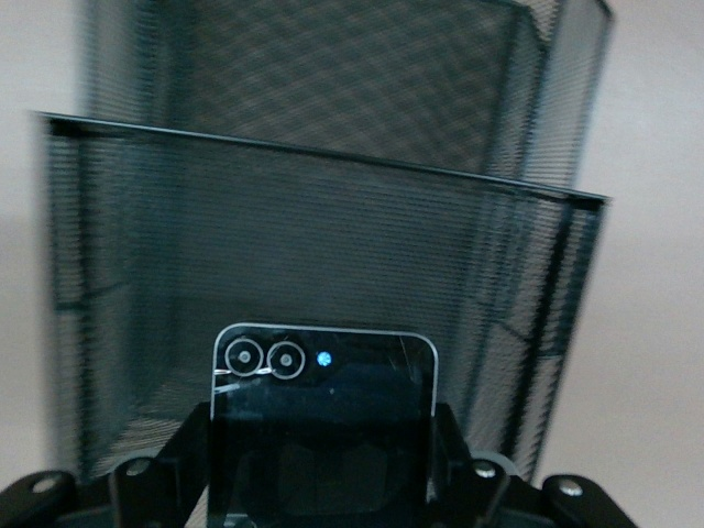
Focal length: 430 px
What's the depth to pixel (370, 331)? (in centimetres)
14.6cm or so.
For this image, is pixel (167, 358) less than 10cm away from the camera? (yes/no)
no
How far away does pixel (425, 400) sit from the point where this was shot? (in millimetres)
146mm, roughly.
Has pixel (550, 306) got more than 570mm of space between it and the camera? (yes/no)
no
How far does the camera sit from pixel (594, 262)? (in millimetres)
The camera is 361mm from pixel (594, 262).
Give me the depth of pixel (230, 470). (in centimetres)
Roughly 14.1cm.
